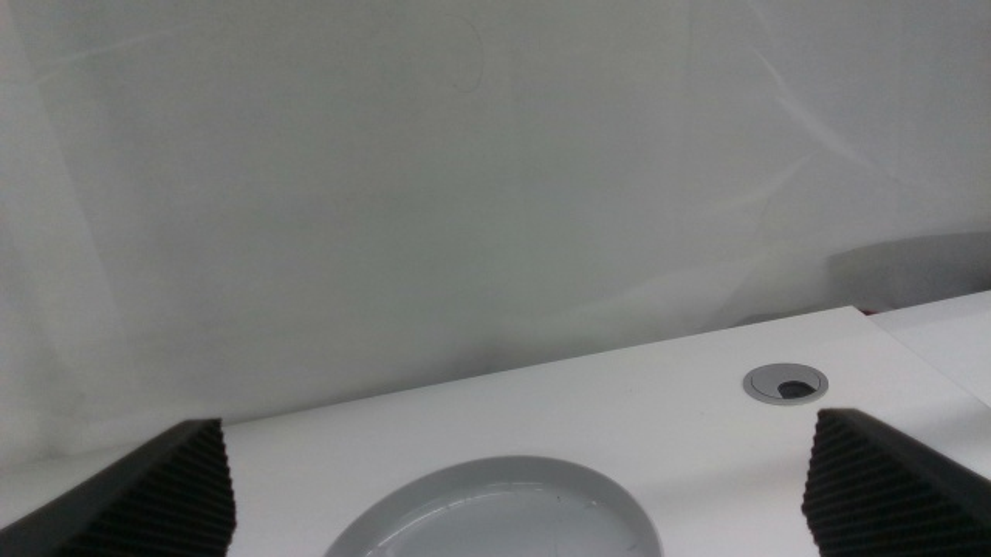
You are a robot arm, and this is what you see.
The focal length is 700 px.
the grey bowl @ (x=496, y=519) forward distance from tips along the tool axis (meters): 0.24
